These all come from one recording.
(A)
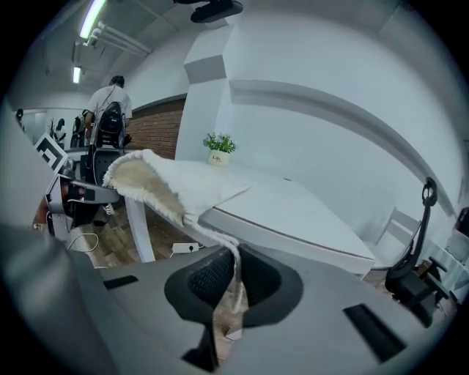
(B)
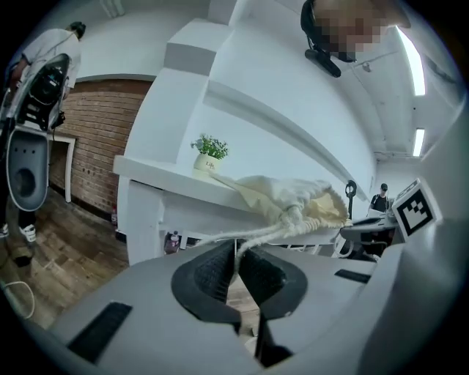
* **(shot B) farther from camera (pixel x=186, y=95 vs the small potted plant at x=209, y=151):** Pixel x=186, y=95
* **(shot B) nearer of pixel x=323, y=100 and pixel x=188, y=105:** Pixel x=188, y=105
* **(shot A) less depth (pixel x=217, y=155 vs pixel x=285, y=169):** Pixel x=217, y=155
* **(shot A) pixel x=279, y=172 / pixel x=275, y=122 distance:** 44.3 cm
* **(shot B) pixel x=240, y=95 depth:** 83.0 cm
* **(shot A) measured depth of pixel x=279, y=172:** 91.6 cm
